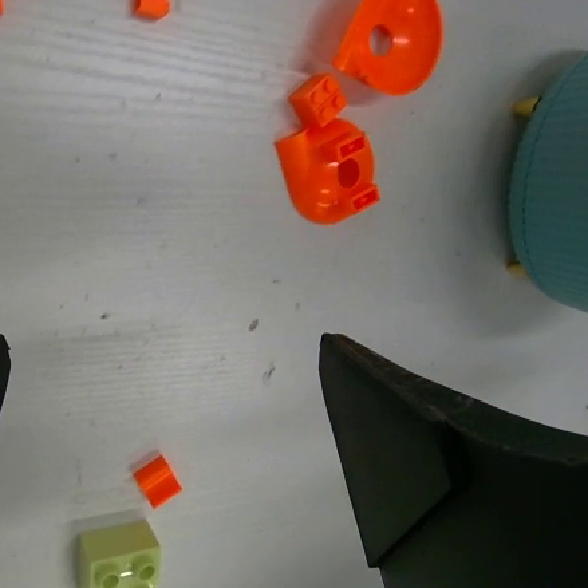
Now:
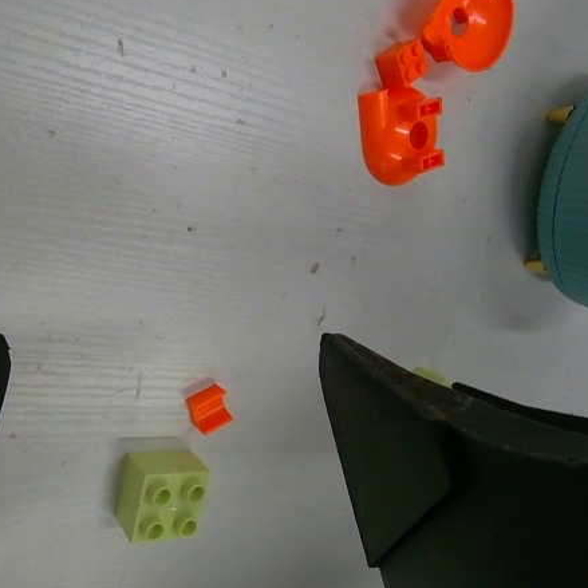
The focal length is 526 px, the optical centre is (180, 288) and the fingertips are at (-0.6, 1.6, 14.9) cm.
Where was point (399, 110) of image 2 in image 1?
[321, 151]
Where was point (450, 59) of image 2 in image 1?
[373, 86]
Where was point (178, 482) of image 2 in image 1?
[127, 563]
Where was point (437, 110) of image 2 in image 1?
[362, 146]
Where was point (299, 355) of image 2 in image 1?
[249, 412]
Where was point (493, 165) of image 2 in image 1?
[452, 175]
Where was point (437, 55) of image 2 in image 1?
[359, 82]
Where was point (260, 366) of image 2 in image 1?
[207, 430]
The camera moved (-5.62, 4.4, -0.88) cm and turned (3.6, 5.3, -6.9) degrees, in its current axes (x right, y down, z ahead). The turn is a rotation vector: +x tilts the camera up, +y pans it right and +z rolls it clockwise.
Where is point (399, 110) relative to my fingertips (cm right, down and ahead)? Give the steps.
Match in image 1: (321, 151)
Lens distortion: small
With the camera's turn undone = (321, 151) rotated by (-3.6, -5.3, 6.9) degrees = (281, 203)
Parallax in x = 281 − 399 = -118 px
Pixels from centre = 281 − 180 = 101 px
Depth = (focal length × move right − pixels from centre × move ahead) / parallax = (526 × (-5.62) − 101 × (-0.88)) / (-118) = (-2956.12 − (-88.88)) / (-118) = -2867.24 / (-118) = 24.3 cm
Right of the camera = (x − centre x) × depth / focal length = (399 − 180) × 24.3 / 526 = 10.1 cm
Down from the camera = (y − centre y) × depth / focal length = (110 − 288) × 24.3 / 526 = -8.2 cm
From the fingertips = (right, down, depth) − fingertips = (10.1, -8.2, 24.3) − (-0.6, 1.6, 14.9) = (10.7, -9.8, 9.4) cm
Is that point where the fingertips would close? no
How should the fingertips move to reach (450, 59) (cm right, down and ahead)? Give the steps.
Match in image 1: (373, 86)
Lens distortion: small
With the camera's turn undone = (373, 86) rotated by (-3.6, -5.3, 6.9) degrees = (336, 149)
Parallax in x = 336 − 450 = -114 px
Pixels from centre = 336 − 180 = 156 px
Depth = (focal length × move right − pixels from centre × move ahead) / parallax = (526 × (-5.62) − 156 × (-0.88)) / (-114) = (-2956.12 − (-137.28)) / (-114) = -2818.84 / (-114) = 24.7 cm
Right of the camera ≈ 12.9 cm
Down from the camera ≈ -10.9 cm
From the fingertips = (right, down, depth) − fingertips = (12.9, -10.9, 24.7) − (-0.6, 1.6, 14.9) = (13.5, -12.5, 9.8) cm
Is that point where the fingertips would close? no
